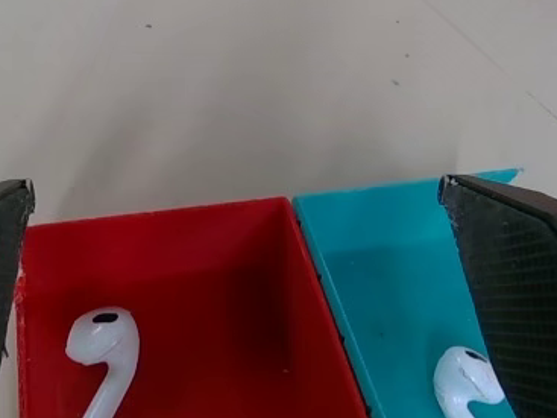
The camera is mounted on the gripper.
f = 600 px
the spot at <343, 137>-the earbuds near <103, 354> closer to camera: The earbuds near <103, 354>
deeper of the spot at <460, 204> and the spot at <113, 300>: The spot at <113, 300>
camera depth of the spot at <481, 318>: 0.097 metres
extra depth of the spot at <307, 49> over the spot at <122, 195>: 0.061 metres
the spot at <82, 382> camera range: 0.152 metres
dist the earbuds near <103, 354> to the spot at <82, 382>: 0.013 metres
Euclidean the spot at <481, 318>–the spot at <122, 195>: 0.122 metres
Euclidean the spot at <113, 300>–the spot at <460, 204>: 0.102 metres
